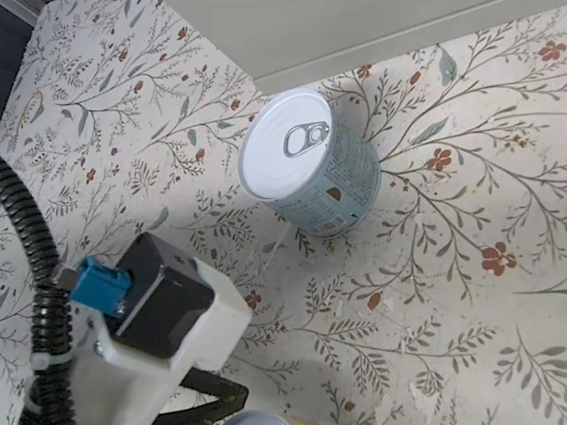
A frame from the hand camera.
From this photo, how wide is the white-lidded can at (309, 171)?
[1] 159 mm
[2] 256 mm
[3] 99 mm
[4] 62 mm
4
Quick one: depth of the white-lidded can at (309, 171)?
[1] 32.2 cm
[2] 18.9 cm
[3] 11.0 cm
1
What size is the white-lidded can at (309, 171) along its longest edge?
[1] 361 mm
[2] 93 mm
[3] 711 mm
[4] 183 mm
2
